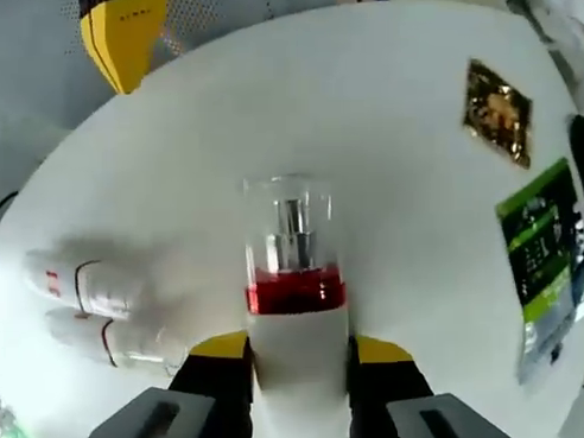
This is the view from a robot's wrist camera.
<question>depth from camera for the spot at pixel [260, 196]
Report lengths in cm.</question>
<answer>around 11.9 cm</answer>
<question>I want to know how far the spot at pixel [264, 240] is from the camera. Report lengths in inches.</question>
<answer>around 4.7 in</answer>
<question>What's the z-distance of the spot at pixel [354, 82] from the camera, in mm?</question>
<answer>around 118 mm</answer>
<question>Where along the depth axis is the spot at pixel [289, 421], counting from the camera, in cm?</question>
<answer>around 8.1 cm</answer>
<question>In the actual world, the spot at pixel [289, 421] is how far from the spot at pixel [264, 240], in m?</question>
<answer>around 0.085 m</answer>
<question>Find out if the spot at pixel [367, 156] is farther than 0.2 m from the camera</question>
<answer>no</answer>
